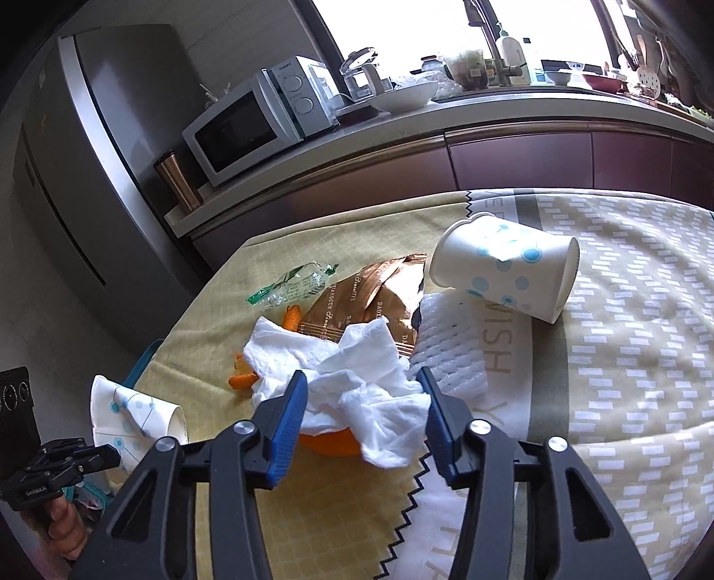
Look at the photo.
How much greater is the camera distance to the spot at pixel <263, 378> than to the spot at pixel <456, 486> (m)?
Answer:
0.073
What depth does the camera see the spot at pixel <329, 537> at (m)?
Answer:
0.104
Along the viewing direction, how far away is the spot at pixel <425, 109> (m)?
Answer:
0.438
Depth reading at the spot at pixel <127, 323> (m)?
Answer:
0.922
Please tell me the depth of the spot at pixel <451, 110> as seen from the camera. Measure in m.
Answer:
0.382
